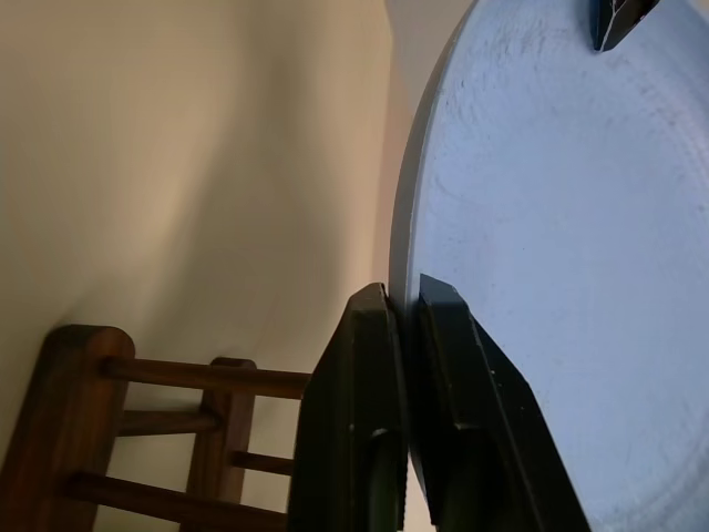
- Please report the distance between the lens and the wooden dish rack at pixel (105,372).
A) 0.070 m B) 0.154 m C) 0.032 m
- B
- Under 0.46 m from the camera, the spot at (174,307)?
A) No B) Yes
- B
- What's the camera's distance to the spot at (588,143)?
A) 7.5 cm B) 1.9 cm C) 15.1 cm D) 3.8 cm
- C
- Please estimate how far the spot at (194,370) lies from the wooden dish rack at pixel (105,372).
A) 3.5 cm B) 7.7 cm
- A
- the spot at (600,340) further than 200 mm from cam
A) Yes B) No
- B
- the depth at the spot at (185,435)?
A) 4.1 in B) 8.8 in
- B
